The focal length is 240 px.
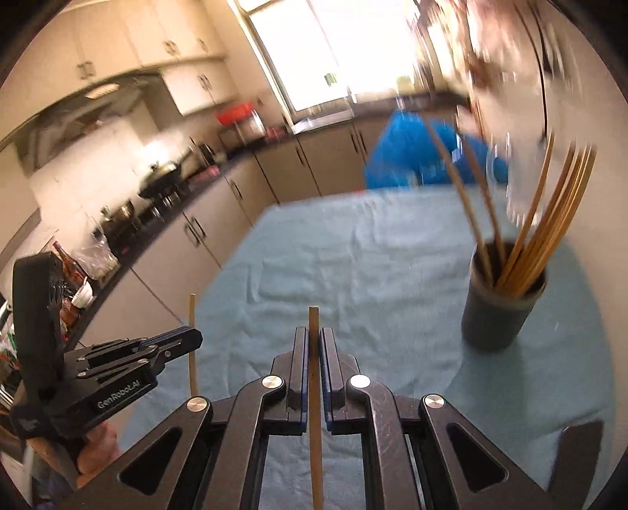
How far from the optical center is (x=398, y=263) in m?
0.351

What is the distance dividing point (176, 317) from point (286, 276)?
860 mm

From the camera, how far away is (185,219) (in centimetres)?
106.4

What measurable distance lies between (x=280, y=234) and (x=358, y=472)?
477 mm

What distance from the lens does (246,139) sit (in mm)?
1422

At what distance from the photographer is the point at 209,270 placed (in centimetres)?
120.8

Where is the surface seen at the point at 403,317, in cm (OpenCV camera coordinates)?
(11.8, 5.7, 28.2)

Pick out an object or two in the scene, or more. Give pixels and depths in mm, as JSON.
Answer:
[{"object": "dark holder", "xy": [504, 302], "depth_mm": 147}]

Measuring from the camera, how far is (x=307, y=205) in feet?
1.963

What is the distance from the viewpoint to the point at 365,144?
49.71 inches

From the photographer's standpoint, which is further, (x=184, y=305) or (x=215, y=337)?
(x=184, y=305)

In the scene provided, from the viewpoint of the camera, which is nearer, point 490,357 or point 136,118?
point 490,357

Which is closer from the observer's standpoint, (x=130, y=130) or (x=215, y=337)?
(x=215, y=337)

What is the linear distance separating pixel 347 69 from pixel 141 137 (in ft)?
5.358

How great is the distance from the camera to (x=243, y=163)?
144.6cm

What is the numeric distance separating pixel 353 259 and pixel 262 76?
2.024 metres

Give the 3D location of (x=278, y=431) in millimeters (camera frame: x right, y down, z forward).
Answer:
(-10, 53, 67)

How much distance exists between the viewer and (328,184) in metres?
1.549
